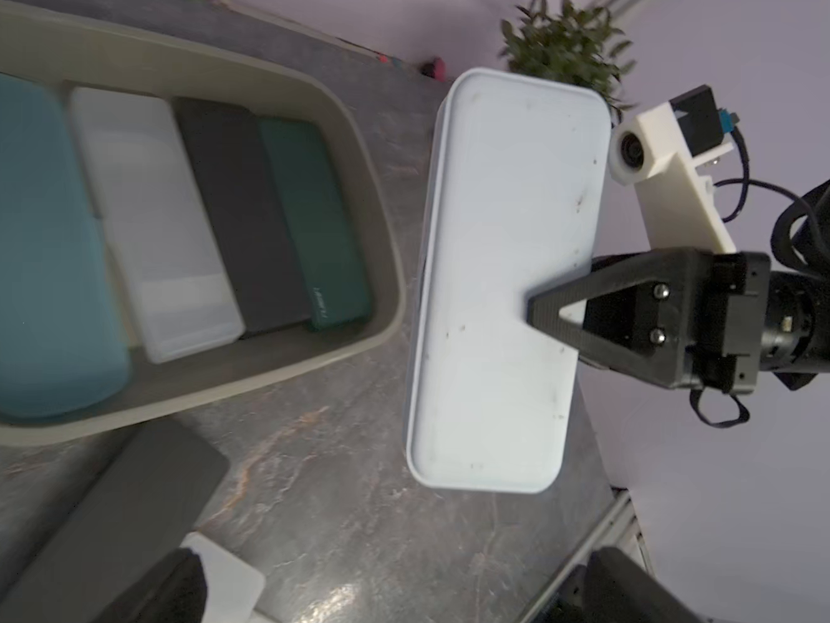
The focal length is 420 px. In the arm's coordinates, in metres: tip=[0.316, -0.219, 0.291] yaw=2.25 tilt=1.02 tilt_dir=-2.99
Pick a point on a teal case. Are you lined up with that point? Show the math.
Teal case: pixel (15, 241)
Going straight down, the gripper lands at: (145, 526)
Offset right in the image ≈ -0.104 m
Offset up in the image ≈ 0.160 m
Image right, in the arm's axes = (cos(yaw), sin(yaw)) = (cos(2.25), sin(2.25)) = (-0.628, 0.778)
Image up, in the arm's axes = (-sin(yaw), cos(yaw)) = (-0.778, -0.628)
Move = offset right × image right + offset up × image up = -0.104 × (-0.628, 0.778) + 0.160 × (-0.778, -0.628) = (-0.059, -0.181) m
Goal = tip + move = (0.316, -0.219) + (-0.059, -0.181) = (0.257, -0.400) m
Length of the move = √((-0.059)² + (-0.181)²) = 0.190 m
Lined up (within 0.02 m)? 0.190 ≥ 0.02, so no
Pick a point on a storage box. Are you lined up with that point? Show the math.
Storage box: pixel (120, 44)
Going straight down, the gripper lands at: (145, 526)
Offset right in the image ≈ -0.080 m
Offset up in the image ≈ 0.304 m
Image right, in the arm's axes = (cos(yaw), sin(yaw)) = (cos(2.25), sin(2.25)) = (-0.628, 0.778)
Image up, in the arm's axes = (-sin(yaw), cos(yaw)) = (-0.778, -0.628)
Move = offset right × image right + offset up × image up = -0.080 × (-0.628, 0.778) + 0.304 × (-0.778, -0.628) = (-0.186, -0.253) m
Goal = tip + move = (0.316, -0.219) + (-0.186, -0.253) = (0.130, -0.472) m
Length of the move = √((-0.186)² + (-0.253)²) = 0.314 m
Lined up (within 0.02 m)? 0.314 ≥ 0.02, so no
